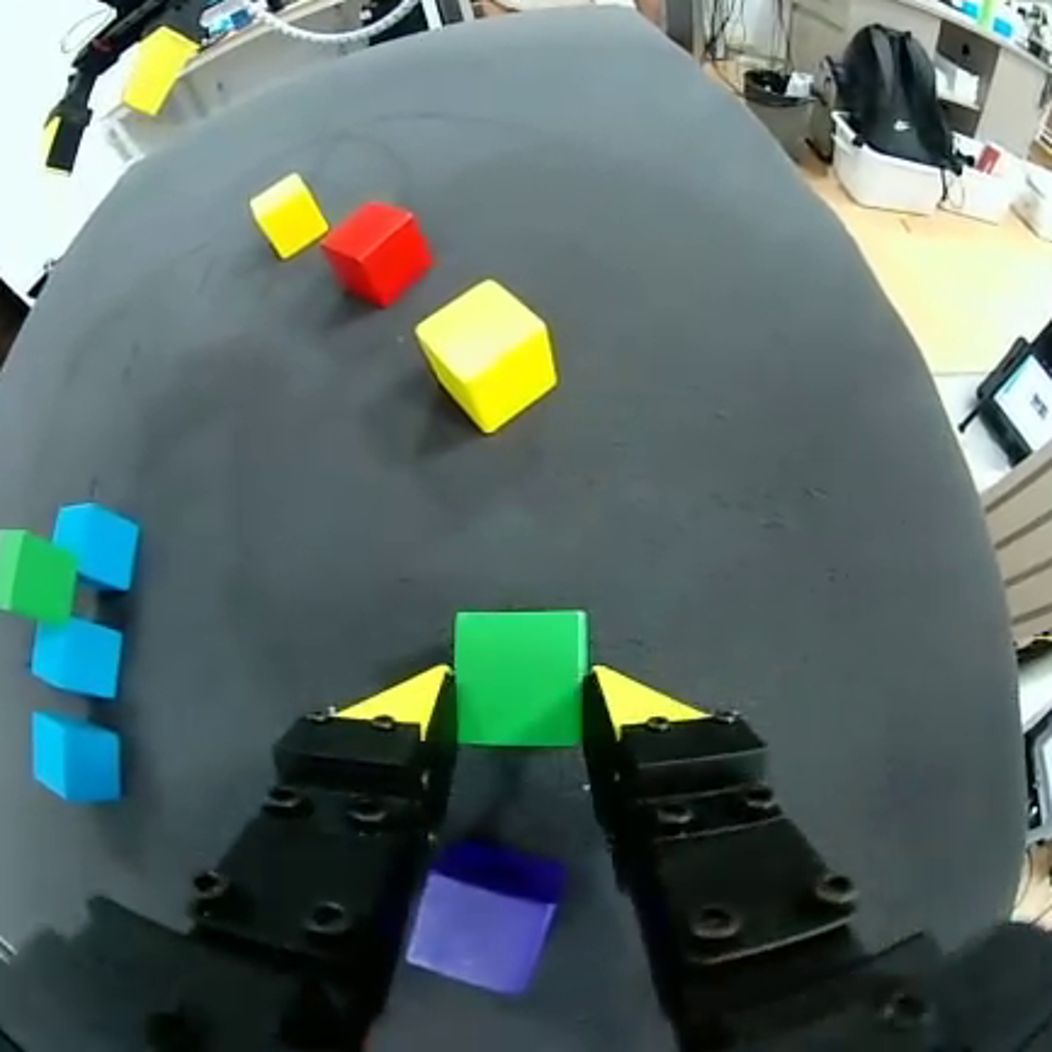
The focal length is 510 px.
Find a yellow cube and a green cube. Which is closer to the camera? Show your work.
Yellow cube: pixel (489, 355), depth ~ 14.1 cm
Green cube: pixel (521, 674), depth ~ 10.2 cm
Comparison: 10.2 < 14.1
Answer: green cube
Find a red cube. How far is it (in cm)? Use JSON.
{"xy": [377, 251], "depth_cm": 17.8}
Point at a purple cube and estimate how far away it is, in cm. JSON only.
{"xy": [484, 914], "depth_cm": 8.2}
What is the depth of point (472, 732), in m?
0.098
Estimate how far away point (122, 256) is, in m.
0.306
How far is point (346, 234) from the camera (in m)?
0.183
